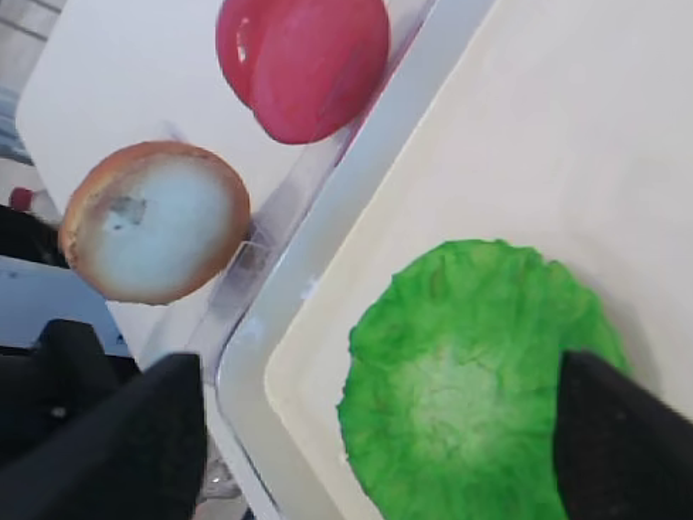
Prompt: Range to the surface at column 152, row 422?
1: 6.5 cm
2: 9.9 cm
Response: 2: 9.9 cm

Prompt: what's the real distance the surface at column 152, row 422 to the surface at column 189, row 490
1: 2.3 cm
2: 3.3 cm
3: 4.7 cm
Response: 1: 2.3 cm

Prompt: distance from camera to the surface at column 189, row 490?
1: 6.7 cm
2: 11.6 cm
Response: 2: 11.6 cm

Prompt: Roughly how far is the surface at column 581, row 387 from the surface at column 337, row 99 in the actual scene?
1: 25.7 cm
2: 14.0 cm
Response: 1: 25.7 cm

Prompt: What depth does the camera see the surface at column 316, row 472 at?
1: 49.5 cm
2: 33.6 cm
3: 107.1 cm
4: 72.8 cm
Response: 2: 33.6 cm

Prompt: Give an estimate of the distance between the surface at column 200, row 122 and the surface at column 210, row 223.
1: 6.6 cm
2: 12.3 cm
Response: 2: 12.3 cm

Prompt: When you look at this photo, can you tell me which of the two, the surface at column 200, row 122 or the surface at column 210, row 223, is positioned farther away from the camera that took it?
1: the surface at column 210, row 223
2: the surface at column 200, row 122
Response: 2: the surface at column 200, row 122

